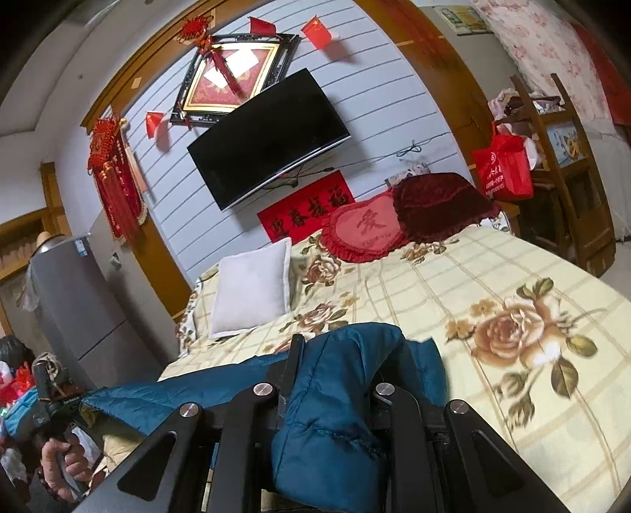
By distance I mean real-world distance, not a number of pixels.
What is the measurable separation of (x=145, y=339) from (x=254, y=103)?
5.948ft

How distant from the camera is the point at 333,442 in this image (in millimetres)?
62

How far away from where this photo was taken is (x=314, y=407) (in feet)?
0.240

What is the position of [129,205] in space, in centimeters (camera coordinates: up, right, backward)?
(49.7, -124.4, -119.6)

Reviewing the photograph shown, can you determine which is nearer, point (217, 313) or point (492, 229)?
point (492, 229)

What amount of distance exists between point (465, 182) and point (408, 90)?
0.544 m

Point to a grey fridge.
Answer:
(75,299)

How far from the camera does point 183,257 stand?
136.5 cm

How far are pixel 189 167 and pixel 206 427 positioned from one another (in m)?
1.464

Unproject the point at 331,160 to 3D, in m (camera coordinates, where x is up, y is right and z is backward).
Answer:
(0.581, 0.067, -1.081)

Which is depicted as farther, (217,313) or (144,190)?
(144,190)

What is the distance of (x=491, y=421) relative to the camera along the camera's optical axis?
0.635ft

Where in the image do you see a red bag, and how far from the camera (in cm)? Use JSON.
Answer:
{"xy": [504, 166], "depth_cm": 70.1}

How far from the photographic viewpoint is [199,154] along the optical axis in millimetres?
1000

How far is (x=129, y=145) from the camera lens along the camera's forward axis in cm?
109.5

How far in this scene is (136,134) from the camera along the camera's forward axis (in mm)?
1065

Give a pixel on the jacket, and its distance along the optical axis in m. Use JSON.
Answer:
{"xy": [327, 414], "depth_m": 0.070}

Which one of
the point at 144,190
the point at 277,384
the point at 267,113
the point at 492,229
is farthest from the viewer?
the point at 144,190

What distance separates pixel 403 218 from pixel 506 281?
0.659 m

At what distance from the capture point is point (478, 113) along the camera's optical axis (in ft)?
2.689
